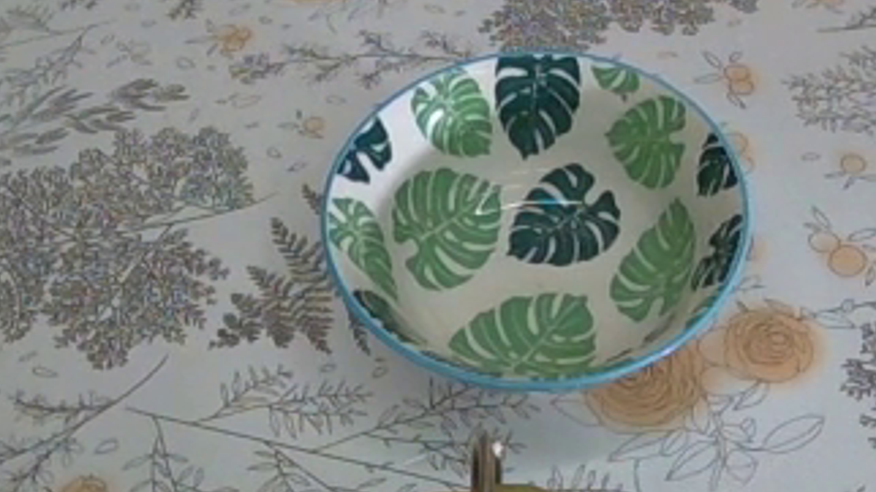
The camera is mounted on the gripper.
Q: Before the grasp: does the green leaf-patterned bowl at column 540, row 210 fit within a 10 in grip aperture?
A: yes
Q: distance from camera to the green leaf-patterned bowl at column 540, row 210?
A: 14.1 in
